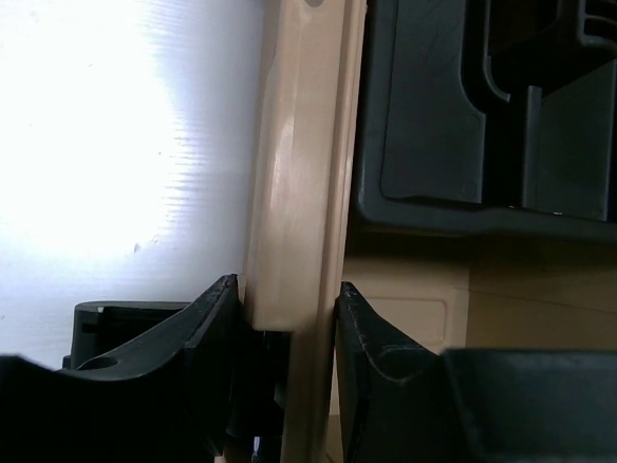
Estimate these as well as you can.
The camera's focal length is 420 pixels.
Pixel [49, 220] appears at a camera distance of 24.5 cm.
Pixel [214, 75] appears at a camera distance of 28.2 cm.
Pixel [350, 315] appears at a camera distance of 10.6 cm.
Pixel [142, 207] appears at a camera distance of 26.4 cm.
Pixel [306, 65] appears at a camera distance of 12.0 cm.
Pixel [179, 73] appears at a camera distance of 27.3 cm.
